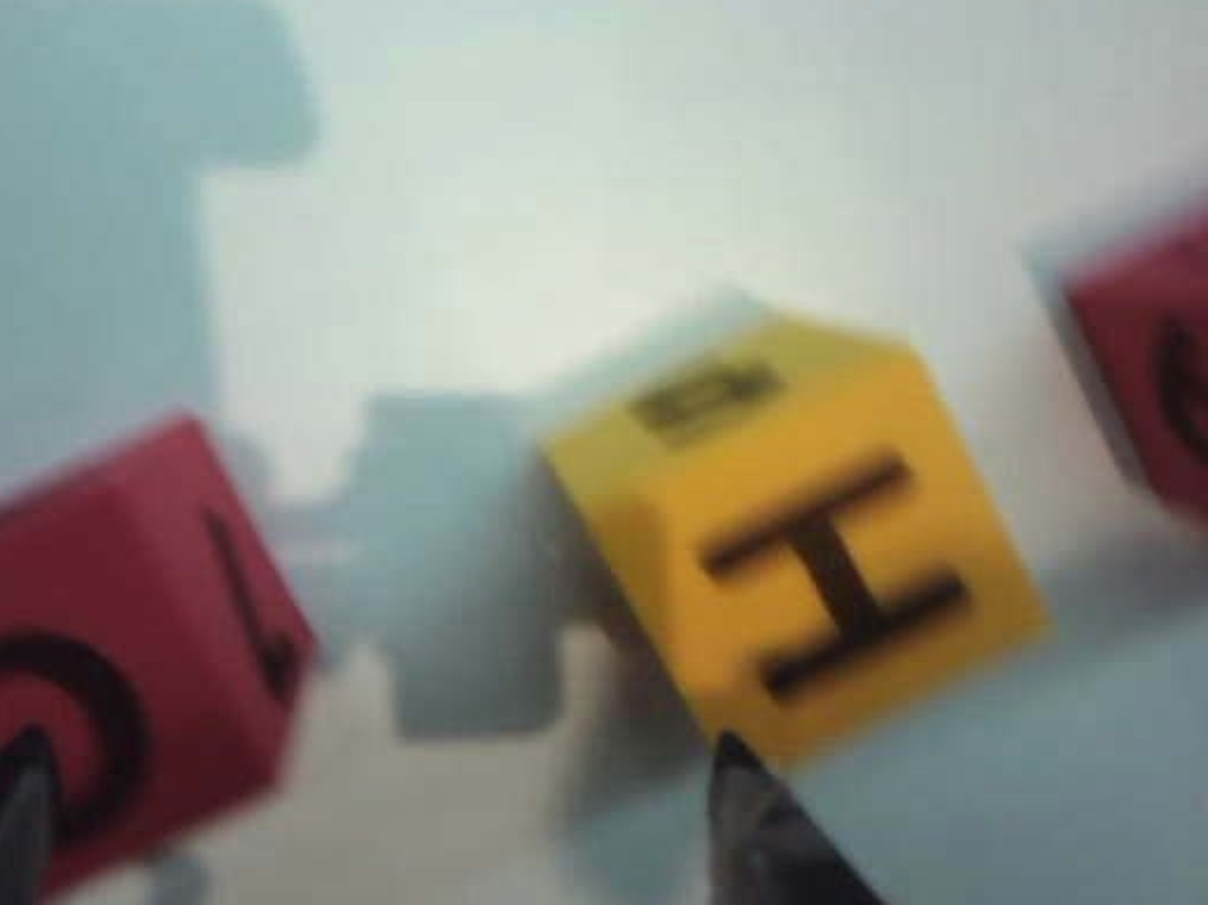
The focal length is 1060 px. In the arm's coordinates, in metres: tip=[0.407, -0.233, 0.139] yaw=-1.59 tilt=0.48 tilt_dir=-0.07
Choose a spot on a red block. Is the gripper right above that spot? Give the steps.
Red block: at (117, 612)
Where the gripper would land: (414, 537)
Error right in the image ≈ -0.037 m
Error up in the image ≈ 0.000 m
Image right, in the arm's axes = (cos(yaw), sin(yaw)) = (cos(-1.59), sin(-1.59)) = (-0.019, -1.000)
Image up, in the arm's axes = (-sin(yaw), cos(yaw)) = (1.000, -0.019)
Move = error right × image right + error up × image up = -0.037 × (-0.019, -1.000) + 0.000 × (1.000, -0.019) = (0.001, 0.037) m
Target = tip + move = (0.407, -0.233) + (0.001, 0.037) = (0.408, -0.196) m
Length of the move = √(0.001² + 0.037²) = 0.037 m
Lined up (within 0.02 m)? 0.037 ≥ 0.02, so no
